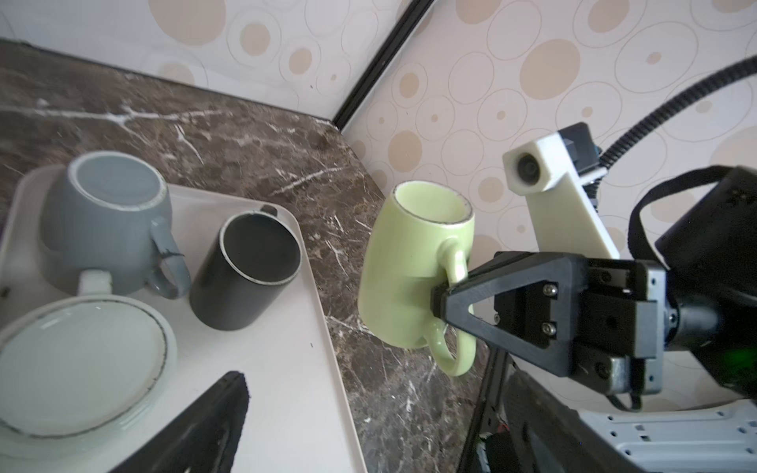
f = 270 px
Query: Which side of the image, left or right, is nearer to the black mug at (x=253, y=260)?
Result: left
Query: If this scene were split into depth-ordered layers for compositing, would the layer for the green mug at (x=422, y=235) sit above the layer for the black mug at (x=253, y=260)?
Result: yes
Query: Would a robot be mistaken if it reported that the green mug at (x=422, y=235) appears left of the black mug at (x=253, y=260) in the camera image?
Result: yes
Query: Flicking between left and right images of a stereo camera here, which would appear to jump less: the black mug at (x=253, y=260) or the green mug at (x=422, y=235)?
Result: the black mug
